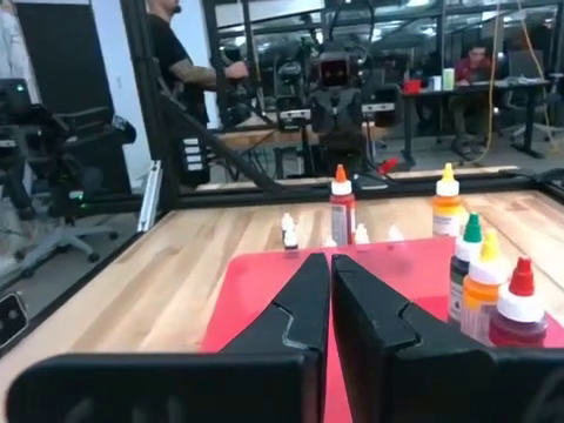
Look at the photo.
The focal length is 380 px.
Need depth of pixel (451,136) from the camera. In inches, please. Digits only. 170.6
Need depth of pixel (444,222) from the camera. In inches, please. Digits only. 19.6
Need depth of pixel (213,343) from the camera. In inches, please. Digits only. 11.6
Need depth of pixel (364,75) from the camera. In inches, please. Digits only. 22.4
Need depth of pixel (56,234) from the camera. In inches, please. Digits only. 112.8
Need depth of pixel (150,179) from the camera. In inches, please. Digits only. 31.1
